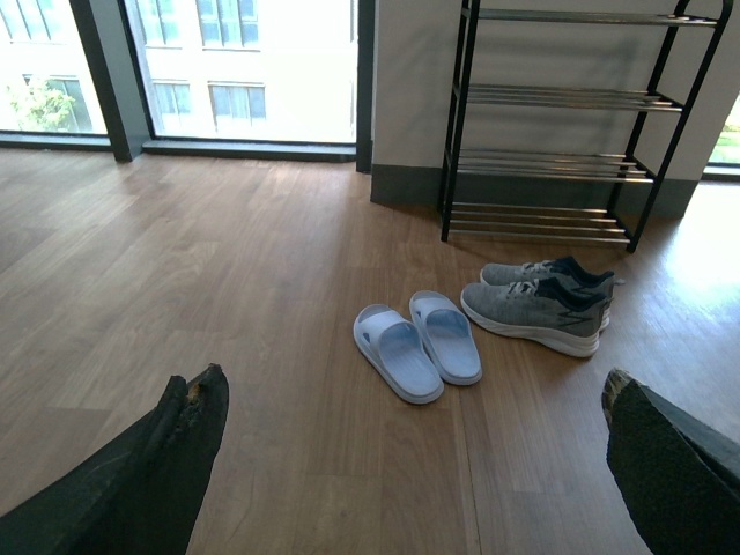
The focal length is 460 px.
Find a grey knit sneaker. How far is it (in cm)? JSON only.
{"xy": [538, 311], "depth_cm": 83.1}
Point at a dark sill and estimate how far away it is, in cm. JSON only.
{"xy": [220, 149], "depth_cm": 177.3}
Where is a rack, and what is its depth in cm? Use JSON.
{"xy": [597, 224], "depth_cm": 128.1}
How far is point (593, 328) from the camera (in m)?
0.813
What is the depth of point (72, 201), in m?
1.405
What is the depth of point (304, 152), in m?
1.746
